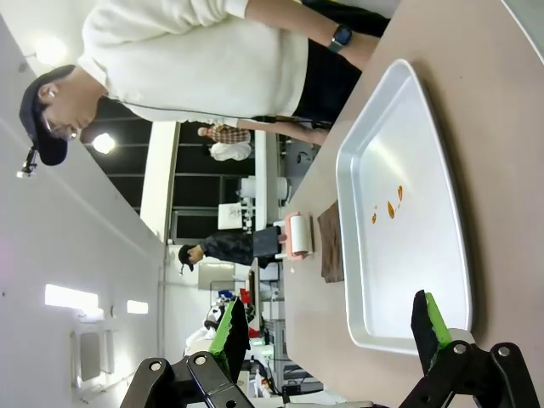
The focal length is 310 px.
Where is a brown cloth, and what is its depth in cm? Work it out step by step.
Position in the image: (329, 220)
Edges: (328, 209), (333, 282)
Apparent size = sqrt((333 - 328)**2 + (282 - 209)**2) = 73 px
Real size ~ 16.2 cm
Distance from the camera = focal length * real size / apparent size = 310 * 16.2 / 73 = 68.8 cm
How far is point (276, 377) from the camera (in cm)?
222.3
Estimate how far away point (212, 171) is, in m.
5.851
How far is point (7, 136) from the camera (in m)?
1.471
